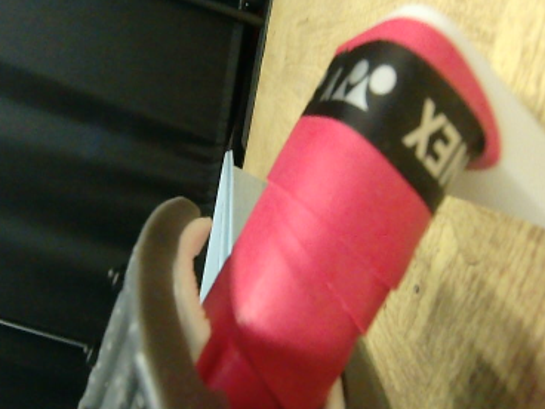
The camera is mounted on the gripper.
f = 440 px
**I want to know how far pixel (144, 120) is from the camera. Roughly is fine.**
Measured from the camera, pixel (144, 120) is 597 mm away.

**I want to know how far pixel (3, 190) is from the camera. Roughly is fine.**
Measured from the camera, pixel (3, 190) is 591 mm away.

**I want to know how far pixel (465, 350) is from the camera. Roughly is fine.**
Measured from the camera, pixel (465, 350) is 99 mm away.

**I want to know how far pixel (523, 233) is from the camera. Roughly is fine.**
Measured from the camera, pixel (523, 233) is 86 mm away.

**I want to know how far pixel (37, 197) is from the camera. Roughly is fine.**
Measured from the camera, pixel (37, 197) is 601 mm away.

**I want to know how far pixel (225, 122) is from the camera. Roughly is fine.**
Measured from the camera, pixel (225, 122) is 615 mm away.

**If I'm looking through this camera, how far away is pixel (532, 15)? Roughly is fine.**
The distance from the camera to pixel (532, 15) is 88 mm.

